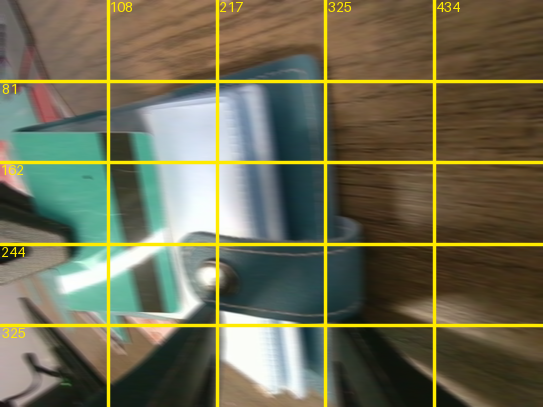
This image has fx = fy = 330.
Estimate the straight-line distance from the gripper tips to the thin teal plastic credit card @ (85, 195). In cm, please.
Approximately 9.1 cm.
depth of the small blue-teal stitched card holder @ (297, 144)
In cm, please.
Approximately 8.1 cm.
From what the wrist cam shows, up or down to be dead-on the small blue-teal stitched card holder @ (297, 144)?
Up.
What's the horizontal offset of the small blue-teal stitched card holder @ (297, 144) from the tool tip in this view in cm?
Right by 0.5 cm.
